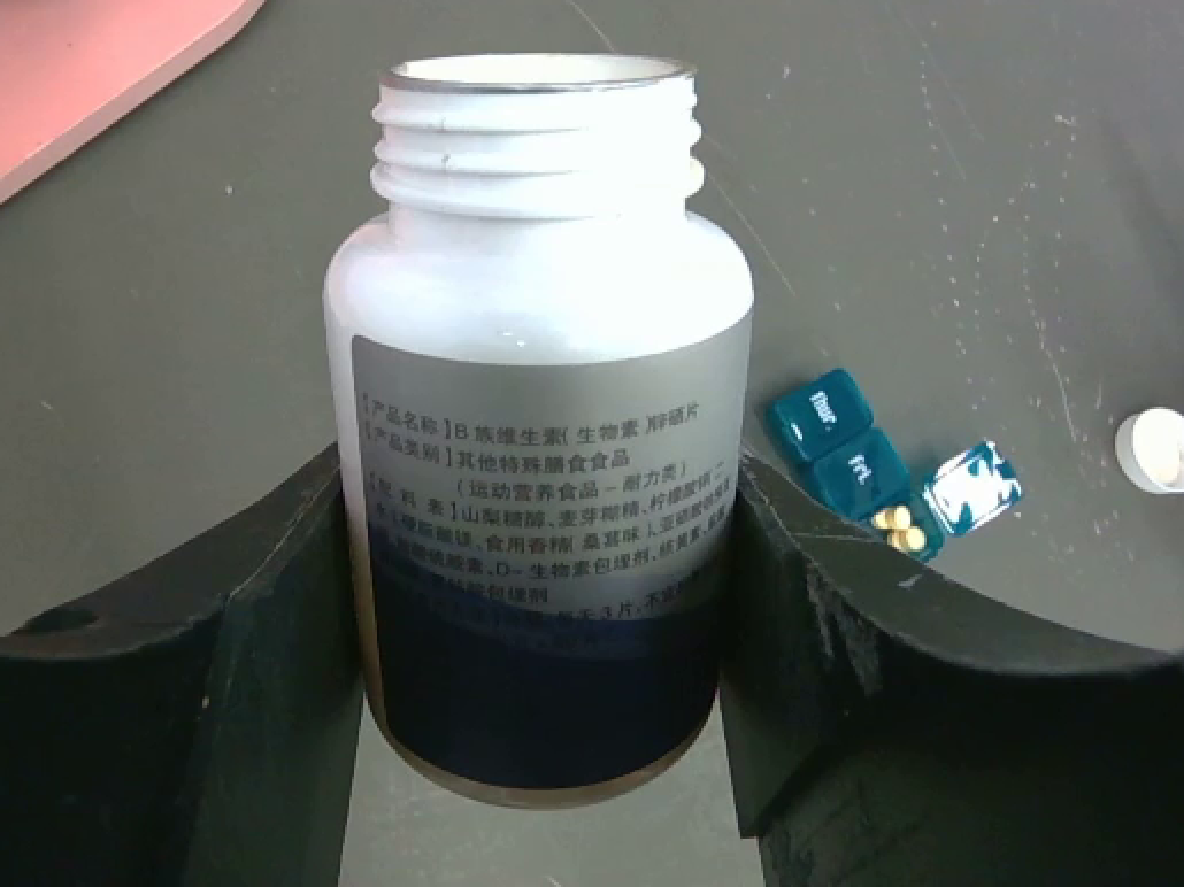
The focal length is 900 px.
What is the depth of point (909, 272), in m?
0.435
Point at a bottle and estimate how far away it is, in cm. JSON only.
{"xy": [536, 322], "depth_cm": 9.2}
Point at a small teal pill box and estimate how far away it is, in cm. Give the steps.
Location: (817, 417)
Endpoints: (776, 442), (862, 392)
Size in pixels = sqrt((862 - 776)**2 + (442 - 392)**2) = 99 px
Real size ~ 4.3 cm
Depth = focal length * real size / size in pixels = 900 * 4.3 / 99 = 39.1 cm
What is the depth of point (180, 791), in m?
0.065
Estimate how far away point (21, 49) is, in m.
0.353
